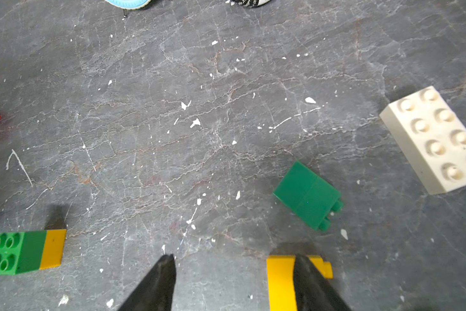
(1) Estimate how far from the lens the yellow brick at column 280, row 285 is. Give it in inches. Answer in a sentence.
Solution: The yellow brick at column 280, row 285 is at a depth of 5.8 inches.
(2) Where's the yellow brick at column 280, row 285 relative to the claw, left or right? Answer in a sentence.
Solution: To center on the yellow brick at column 280, row 285, the arm must translate right.
(3) From the end effector's own viewpoint, up or down to point at the yellow brick at column 280, row 285? Answer in a sentence.
Solution: To line up on the yellow brick at column 280, row 285, the camera view shows the gripper should go down.
